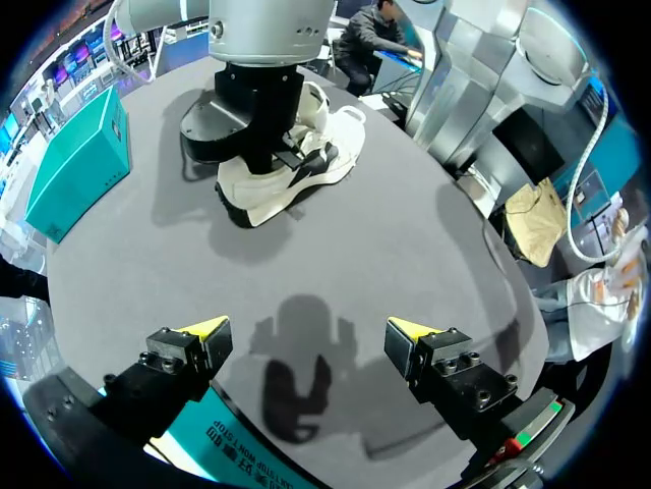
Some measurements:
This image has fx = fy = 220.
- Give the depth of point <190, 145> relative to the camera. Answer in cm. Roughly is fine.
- 14 centimetres
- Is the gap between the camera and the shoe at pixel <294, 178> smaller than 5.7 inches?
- no
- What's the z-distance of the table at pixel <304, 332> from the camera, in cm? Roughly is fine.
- 27 centimetres
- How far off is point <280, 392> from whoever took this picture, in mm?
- 228 millimetres
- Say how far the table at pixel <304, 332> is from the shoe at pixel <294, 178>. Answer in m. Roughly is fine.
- 0.21 metres
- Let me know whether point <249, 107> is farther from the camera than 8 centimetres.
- yes
